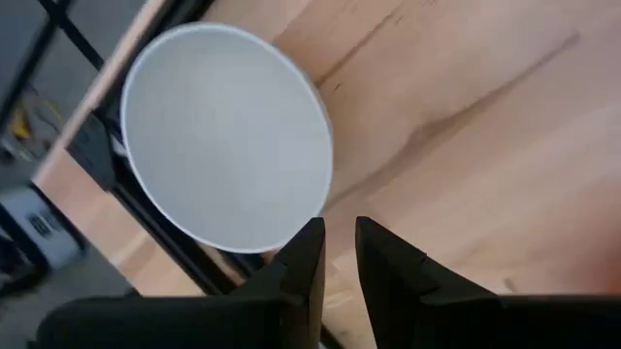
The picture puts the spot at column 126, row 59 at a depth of 26.1 cm.
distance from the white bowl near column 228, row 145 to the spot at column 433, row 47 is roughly 16.4 cm
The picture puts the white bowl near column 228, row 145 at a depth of 24.7 cm.
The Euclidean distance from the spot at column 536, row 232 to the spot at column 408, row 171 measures 10.5 cm.
